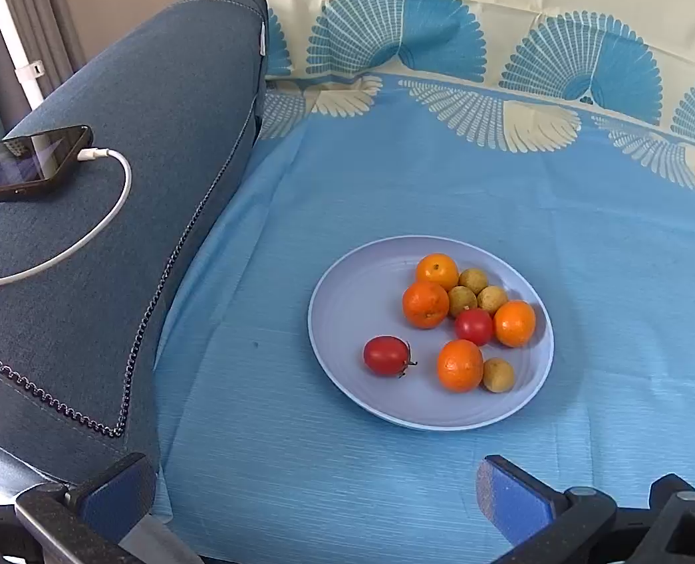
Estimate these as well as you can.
* **point-to-point distance the surface at (233, 469)–the surface at (372, 74) (centimeters):** 57
* **the surface at (167, 503) distance from viewpoint (centimeters):** 29
* **more remote of the surface at (372, 74) and the surface at (676, 463):** surface at (372, 74)
* **the surface at (233, 469) depth (centimeters):** 32
